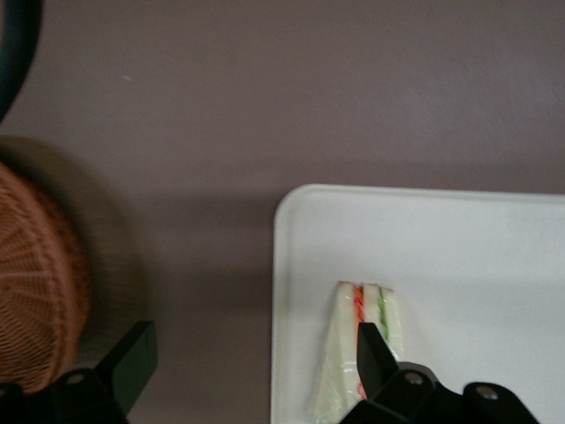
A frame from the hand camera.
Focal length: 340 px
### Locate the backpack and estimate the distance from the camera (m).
No backpack in this image

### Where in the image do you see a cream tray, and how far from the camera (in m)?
<476, 256>, 0.272 m

